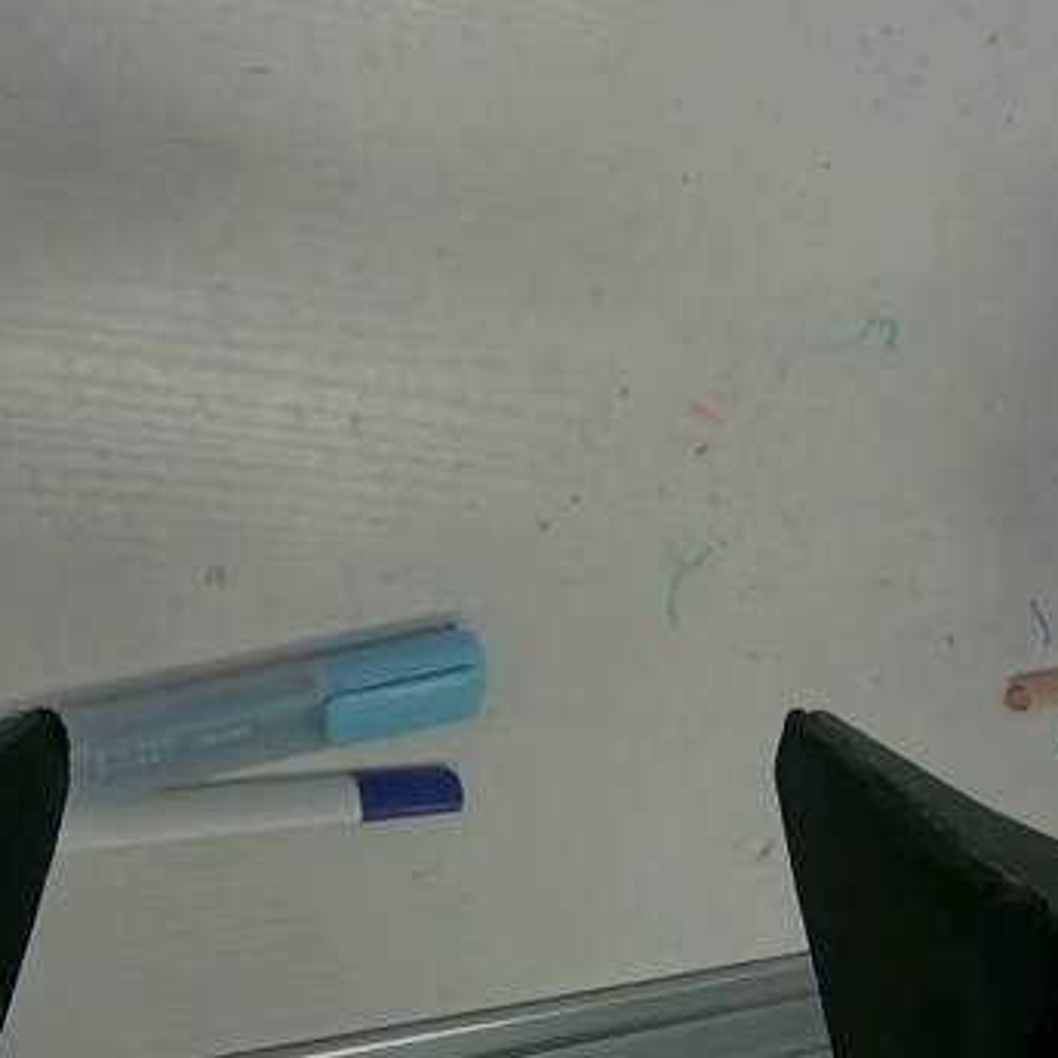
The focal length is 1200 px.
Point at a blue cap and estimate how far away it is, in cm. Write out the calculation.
Pixel: (401, 791)
Edge pixels: (359, 797), (460, 786)
Size in pixels = √((460 − 359)² + (797 − 786)²) = 102 px
Actual size ≈ 2.8 cm
Depth = focal length × actual size / size in pixels = 1200 × 2.8 / 102 = 32.9 cm
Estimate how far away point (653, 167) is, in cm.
28.9
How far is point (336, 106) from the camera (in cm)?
25.0
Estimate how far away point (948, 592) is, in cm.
40.0
